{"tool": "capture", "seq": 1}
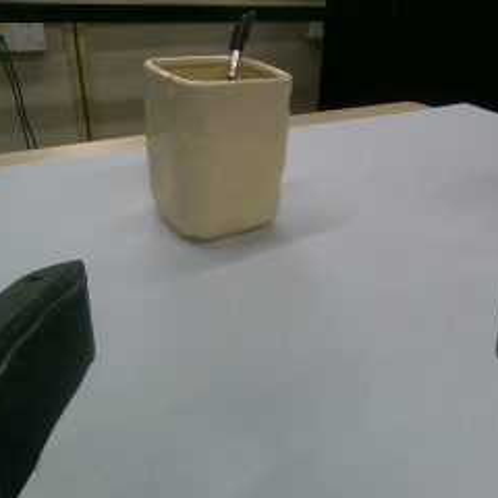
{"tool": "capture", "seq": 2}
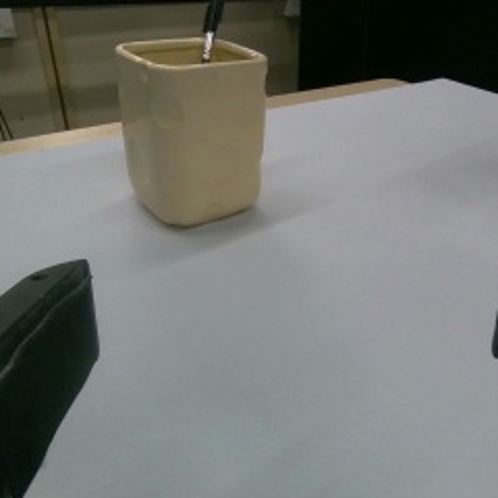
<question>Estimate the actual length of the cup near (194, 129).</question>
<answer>137 millimeters</answer>
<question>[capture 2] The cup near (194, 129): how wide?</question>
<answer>95 millimeters</answer>
